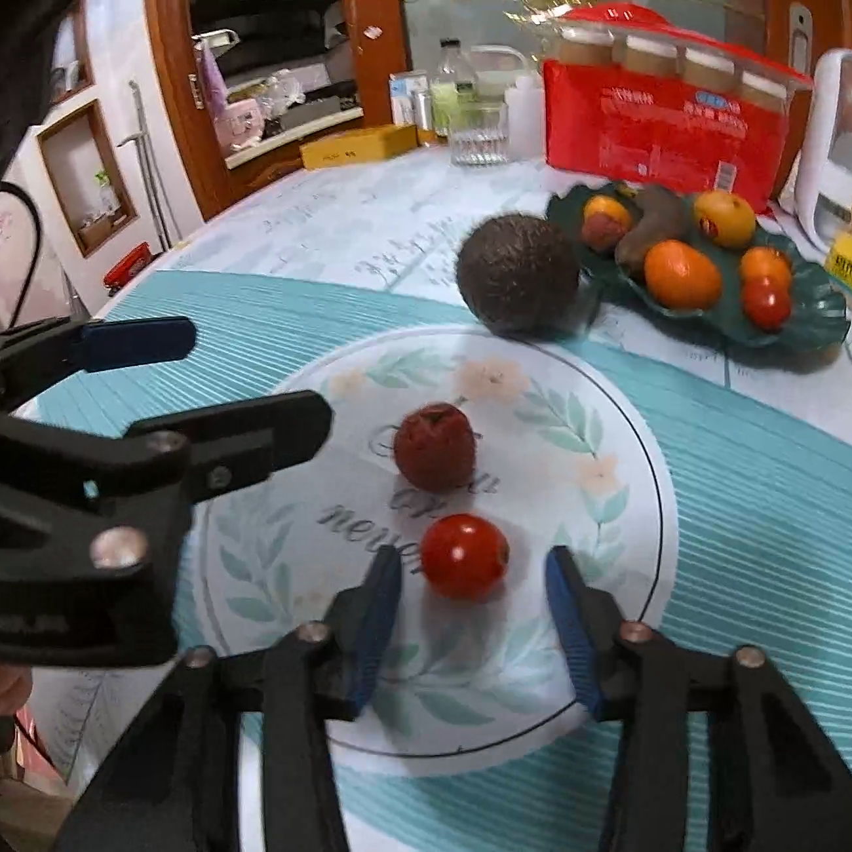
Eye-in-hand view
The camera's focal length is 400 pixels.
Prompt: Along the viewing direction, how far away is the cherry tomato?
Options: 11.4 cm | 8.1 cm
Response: 11.4 cm

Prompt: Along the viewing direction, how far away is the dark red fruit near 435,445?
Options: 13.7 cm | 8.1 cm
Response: 13.7 cm

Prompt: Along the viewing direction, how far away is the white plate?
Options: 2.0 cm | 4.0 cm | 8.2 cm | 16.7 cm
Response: 16.7 cm

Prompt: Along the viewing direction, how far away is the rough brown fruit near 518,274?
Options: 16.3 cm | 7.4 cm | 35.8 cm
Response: 16.3 cm

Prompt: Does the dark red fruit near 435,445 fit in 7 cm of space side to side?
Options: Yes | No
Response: Yes

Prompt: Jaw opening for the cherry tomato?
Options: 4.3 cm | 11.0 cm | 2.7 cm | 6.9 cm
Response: 2.7 cm

